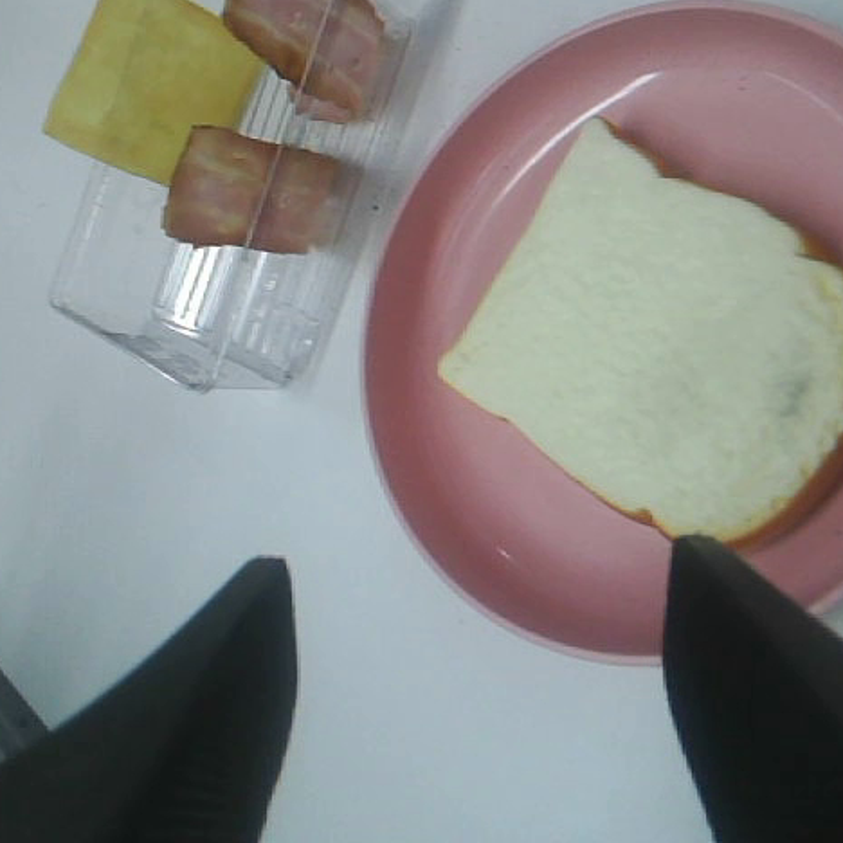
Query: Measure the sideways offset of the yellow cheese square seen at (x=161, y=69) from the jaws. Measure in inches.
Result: It's 5.4 inches left.
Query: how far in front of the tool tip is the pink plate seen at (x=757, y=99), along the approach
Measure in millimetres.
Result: About 194 millimetres.
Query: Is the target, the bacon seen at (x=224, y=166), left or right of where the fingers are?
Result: Pretty sure it's left.
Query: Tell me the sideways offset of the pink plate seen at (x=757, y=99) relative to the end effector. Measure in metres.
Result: 0.096 metres right to line up with the pink plate seen at (x=757, y=99).
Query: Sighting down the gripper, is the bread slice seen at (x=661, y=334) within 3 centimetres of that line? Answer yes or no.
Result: no
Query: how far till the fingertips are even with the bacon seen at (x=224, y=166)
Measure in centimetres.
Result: That'd be 24.4 centimetres.
